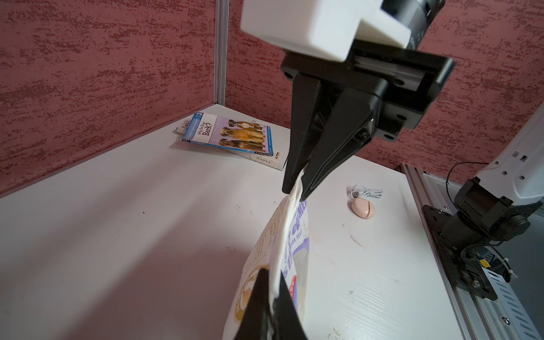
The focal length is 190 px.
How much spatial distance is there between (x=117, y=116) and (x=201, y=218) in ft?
1.089

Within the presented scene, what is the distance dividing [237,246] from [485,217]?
1.361 feet

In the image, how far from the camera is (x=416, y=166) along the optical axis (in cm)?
65.8

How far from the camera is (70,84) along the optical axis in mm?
353

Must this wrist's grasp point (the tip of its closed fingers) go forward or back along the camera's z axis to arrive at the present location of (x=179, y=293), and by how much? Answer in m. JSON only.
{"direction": "forward", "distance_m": 0.150}

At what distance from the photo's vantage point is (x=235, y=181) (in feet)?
1.406

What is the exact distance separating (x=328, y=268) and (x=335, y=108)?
10.80 inches

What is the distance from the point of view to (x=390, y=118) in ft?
0.465

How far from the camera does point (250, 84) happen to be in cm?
73.5

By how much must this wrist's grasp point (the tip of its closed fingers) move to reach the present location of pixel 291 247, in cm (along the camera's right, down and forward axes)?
(1.5, 0.1, 4.0)

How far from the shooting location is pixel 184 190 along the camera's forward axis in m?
0.378

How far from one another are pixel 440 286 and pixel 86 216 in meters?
0.601

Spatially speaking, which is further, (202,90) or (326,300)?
(202,90)

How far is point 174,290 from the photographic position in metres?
0.248

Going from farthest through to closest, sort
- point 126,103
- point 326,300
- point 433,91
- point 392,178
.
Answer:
point 392,178
point 126,103
point 326,300
point 433,91

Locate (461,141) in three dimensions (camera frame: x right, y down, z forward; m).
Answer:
(0.582, -0.078, 0.581)

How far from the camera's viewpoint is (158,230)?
30.6 cm

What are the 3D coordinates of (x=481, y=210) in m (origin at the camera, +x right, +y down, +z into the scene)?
(0.357, 0.067, 0.322)

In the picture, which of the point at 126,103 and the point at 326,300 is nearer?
the point at 326,300

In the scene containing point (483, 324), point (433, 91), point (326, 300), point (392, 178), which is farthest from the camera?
point (392, 178)

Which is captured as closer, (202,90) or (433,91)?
(433,91)

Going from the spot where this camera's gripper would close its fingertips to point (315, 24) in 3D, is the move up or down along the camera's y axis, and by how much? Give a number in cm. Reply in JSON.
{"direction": "up", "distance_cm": 9.8}

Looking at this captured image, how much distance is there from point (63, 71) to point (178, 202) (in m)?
0.297

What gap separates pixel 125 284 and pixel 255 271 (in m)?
0.234

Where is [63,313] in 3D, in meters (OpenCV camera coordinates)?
(-0.229, 0.149, 0.210)

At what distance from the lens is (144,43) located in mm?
452

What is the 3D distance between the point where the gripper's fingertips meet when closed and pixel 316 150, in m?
0.079
